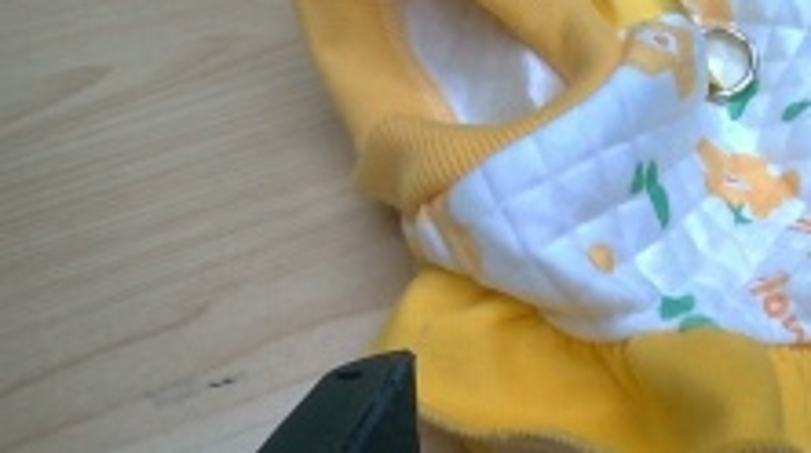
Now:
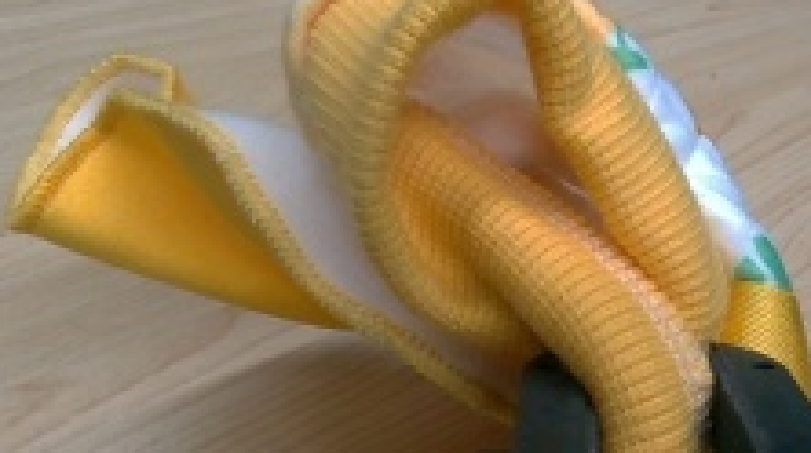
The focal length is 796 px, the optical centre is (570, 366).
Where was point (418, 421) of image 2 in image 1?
hidden
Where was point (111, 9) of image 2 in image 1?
out of view
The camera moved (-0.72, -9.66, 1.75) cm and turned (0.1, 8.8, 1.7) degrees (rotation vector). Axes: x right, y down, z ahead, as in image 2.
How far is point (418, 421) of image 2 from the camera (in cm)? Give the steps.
In image 1: hidden, so can't triangulate
Estimated depth ~ 21.1 cm
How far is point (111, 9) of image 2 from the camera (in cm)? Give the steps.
In image 1: out of view, so can't triangulate
Estimated depth ~ 27.8 cm
